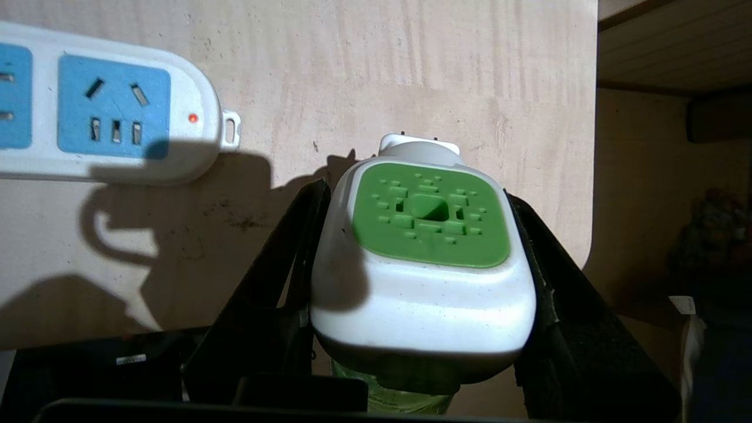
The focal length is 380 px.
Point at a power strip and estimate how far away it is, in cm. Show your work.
Position in the image: (113, 116)
Edge pixels: (115, 181), (121, 43)
Apparent span = √((121 − 115)² + (181 − 43)²) = 138 px
True span ≈ 5.2 cm
Distance from the camera = focal length × true span ÷ apparent span = 380 × 5.2 ÷ 138 = 14.3 cm
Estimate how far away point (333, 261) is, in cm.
7.6
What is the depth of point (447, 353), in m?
0.071
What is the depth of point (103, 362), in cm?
16.4
